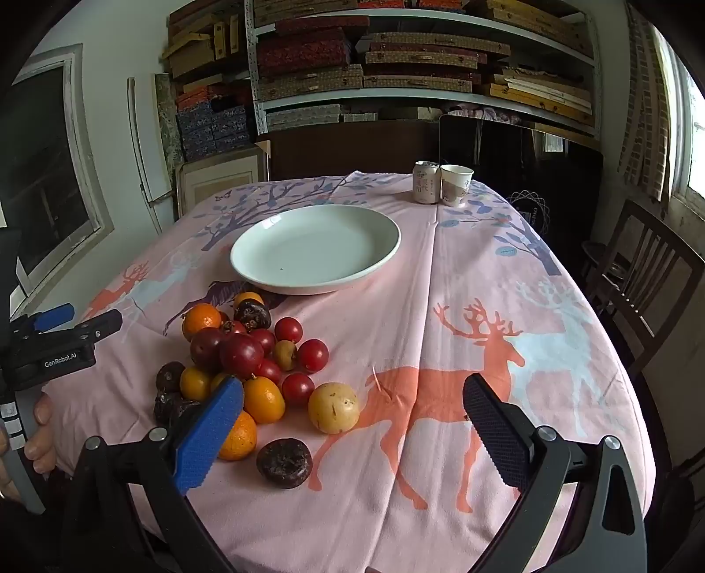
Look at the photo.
Operator: i need the depth for pixel 218,93
[centimeters]
Robot: 117.4
Operator: Distance of pixel 329,344 from camera < 40 cm? Reply YES or NO.
Robot: YES
Operator: Is the gap between the camera and pixel 400,128 smaller than 80 cm? Reply YES or NO.
Robot: NO
Operator: how far away is pixel 222,195 from the camera in this shot
[centimeters]
Robot: 75.2
Operator: Estimate how far from the lens pixel 151,233 is. [centimeters]
Robot: 124.4
